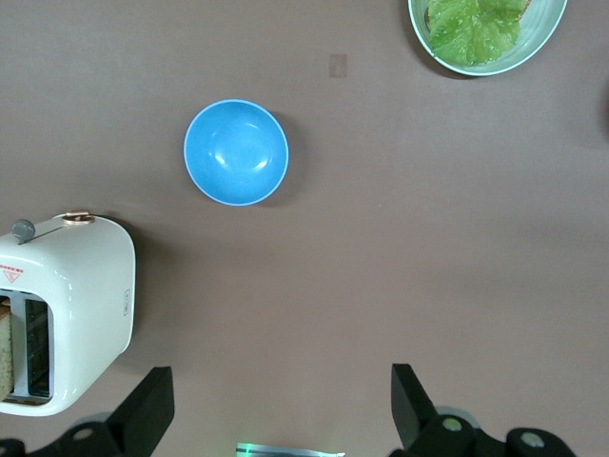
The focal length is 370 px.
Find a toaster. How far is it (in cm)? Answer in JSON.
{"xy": [67, 266], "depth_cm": 41.3}
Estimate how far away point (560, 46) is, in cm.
48.8
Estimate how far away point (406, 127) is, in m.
0.52
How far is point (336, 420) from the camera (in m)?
0.64
